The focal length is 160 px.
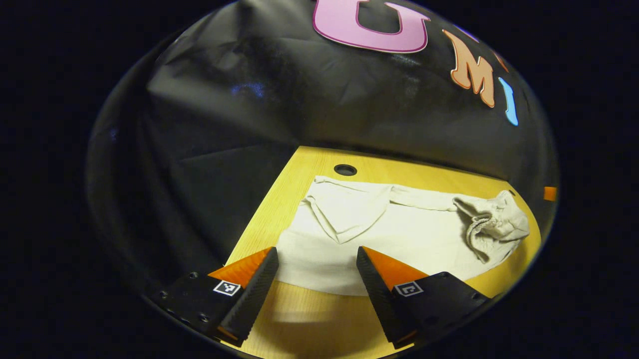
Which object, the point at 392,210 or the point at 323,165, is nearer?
the point at 392,210

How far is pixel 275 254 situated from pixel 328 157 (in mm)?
334

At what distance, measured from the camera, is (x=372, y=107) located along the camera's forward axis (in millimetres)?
336

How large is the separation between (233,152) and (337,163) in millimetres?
295

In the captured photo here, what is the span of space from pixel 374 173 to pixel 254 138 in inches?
13.38

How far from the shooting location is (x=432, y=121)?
32.4 centimetres

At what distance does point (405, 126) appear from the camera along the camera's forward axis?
13.97 inches

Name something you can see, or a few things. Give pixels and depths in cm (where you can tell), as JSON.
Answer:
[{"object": "yellow wooden table", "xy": [319, 319]}, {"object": "drawstring", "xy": [473, 232]}, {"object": "trousers", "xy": [399, 229], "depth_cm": 21.5}]

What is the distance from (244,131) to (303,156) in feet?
0.613

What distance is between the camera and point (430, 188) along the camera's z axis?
12.65 inches

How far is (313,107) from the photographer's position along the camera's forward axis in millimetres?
358

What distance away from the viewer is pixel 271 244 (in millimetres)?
189

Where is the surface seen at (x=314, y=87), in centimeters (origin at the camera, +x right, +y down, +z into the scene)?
(-0.8, -26.0, 31.7)

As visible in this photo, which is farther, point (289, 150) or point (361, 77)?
point (289, 150)

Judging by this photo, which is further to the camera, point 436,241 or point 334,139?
point 334,139

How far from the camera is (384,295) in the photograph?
6.8 centimetres

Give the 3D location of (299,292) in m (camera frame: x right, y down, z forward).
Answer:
(-0.021, 0.138, 0.137)

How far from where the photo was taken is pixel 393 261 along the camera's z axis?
11.0 cm
